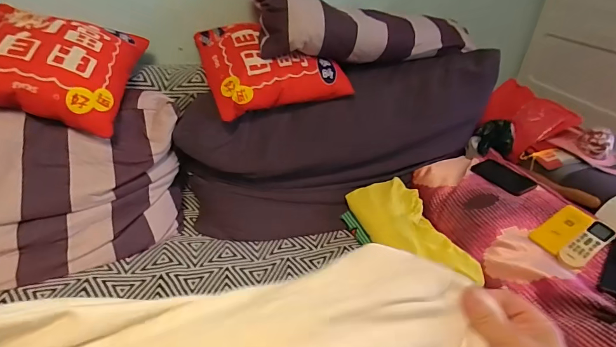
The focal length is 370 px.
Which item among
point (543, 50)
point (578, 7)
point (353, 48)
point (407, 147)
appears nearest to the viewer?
point (353, 48)

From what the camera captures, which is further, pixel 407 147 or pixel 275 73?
pixel 407 147

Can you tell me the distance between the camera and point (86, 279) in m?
0.797

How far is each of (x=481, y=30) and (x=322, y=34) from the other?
1392 mm

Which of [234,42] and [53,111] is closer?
[53,111]

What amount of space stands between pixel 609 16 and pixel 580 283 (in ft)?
2.878

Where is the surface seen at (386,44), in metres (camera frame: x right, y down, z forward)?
(0.204, -0.336, 0.966)

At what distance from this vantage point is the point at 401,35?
975 mm

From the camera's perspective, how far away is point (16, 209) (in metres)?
0.785

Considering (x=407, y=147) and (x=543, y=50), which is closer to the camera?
(x=407, y=147)

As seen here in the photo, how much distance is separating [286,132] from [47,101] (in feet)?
1.743

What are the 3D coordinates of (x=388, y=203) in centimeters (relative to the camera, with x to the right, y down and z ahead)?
(20.7, 7.6, 95.9)

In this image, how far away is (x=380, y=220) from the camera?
91.3cm

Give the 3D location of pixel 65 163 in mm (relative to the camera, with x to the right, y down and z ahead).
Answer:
(-543, -22, 833)

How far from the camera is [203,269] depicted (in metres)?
0.873

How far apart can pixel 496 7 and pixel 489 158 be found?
1.133 metres

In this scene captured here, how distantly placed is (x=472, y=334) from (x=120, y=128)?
2.792 feet

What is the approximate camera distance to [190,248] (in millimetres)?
918

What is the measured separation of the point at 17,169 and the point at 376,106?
859 millimetres

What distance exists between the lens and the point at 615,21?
1110 millimetres

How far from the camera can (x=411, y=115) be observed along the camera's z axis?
102.3cm

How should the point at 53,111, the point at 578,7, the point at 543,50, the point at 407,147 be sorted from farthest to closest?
the point at 543,50, the point at 578,7, the point at 407,147, the point at 53,111

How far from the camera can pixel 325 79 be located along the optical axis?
37.34 inches
